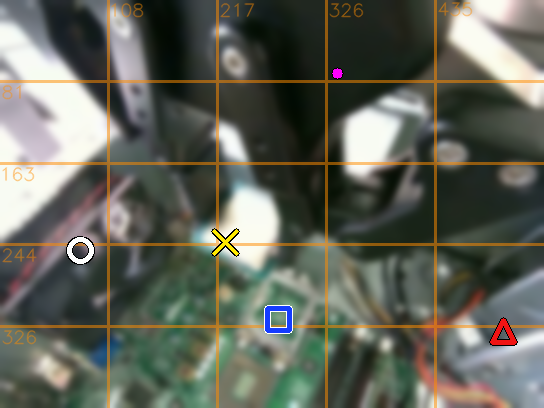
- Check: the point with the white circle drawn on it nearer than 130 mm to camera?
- No
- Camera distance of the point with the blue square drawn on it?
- Roughly 287 mm.
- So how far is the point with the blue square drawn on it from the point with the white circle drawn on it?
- Straight line: 166 mm.
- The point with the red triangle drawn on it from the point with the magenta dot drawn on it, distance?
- roughly 301 mm
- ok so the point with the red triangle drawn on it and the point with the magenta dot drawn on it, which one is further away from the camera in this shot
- The point with the red triangle drawn on it sits farther back.
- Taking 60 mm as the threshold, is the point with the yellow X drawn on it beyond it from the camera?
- Yes
